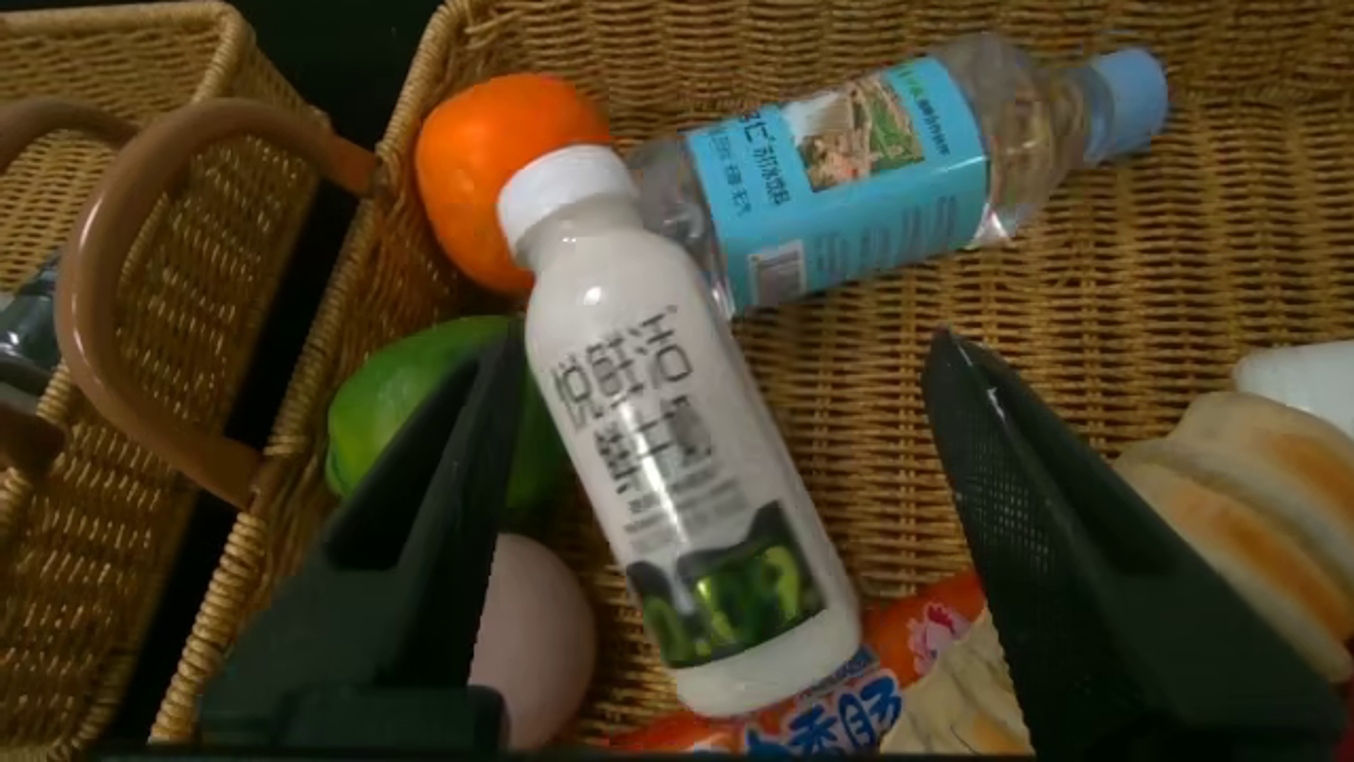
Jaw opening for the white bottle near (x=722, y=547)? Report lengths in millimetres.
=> Somewhere near 53 mm.
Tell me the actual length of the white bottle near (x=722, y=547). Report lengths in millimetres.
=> It's about 156 mm long.
